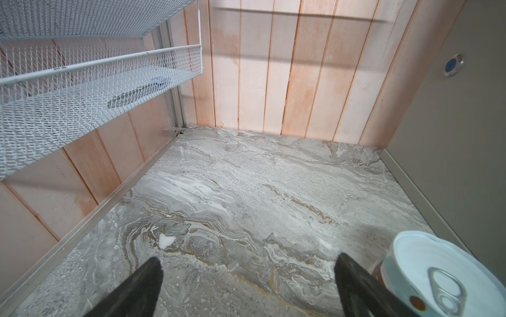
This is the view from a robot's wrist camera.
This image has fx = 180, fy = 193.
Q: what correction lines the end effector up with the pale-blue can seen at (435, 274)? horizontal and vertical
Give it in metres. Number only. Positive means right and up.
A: [0.153, -0.051]
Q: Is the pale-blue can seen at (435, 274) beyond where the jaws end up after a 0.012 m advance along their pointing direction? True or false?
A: True
